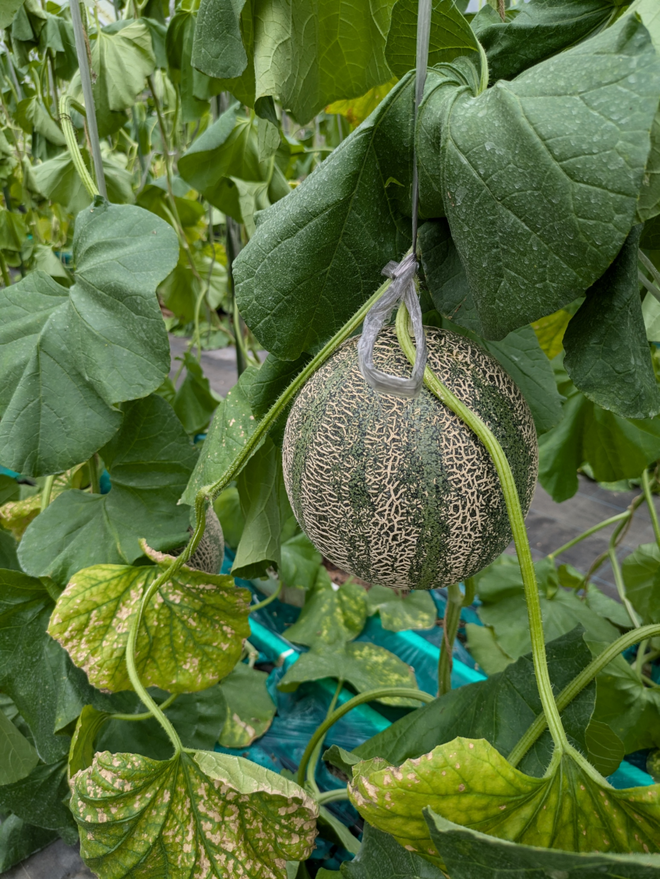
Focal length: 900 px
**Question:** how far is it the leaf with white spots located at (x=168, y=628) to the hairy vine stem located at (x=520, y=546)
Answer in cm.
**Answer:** ~29.4 cm.

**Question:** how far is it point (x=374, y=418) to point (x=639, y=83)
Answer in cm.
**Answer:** ~18.1 cm.

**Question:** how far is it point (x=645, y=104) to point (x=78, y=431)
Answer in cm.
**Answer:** ~43.6 cm.

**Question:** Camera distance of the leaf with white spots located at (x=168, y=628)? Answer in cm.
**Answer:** ~60.1 cm.

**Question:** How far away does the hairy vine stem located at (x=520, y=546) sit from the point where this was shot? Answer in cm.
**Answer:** ~39.2 cm.

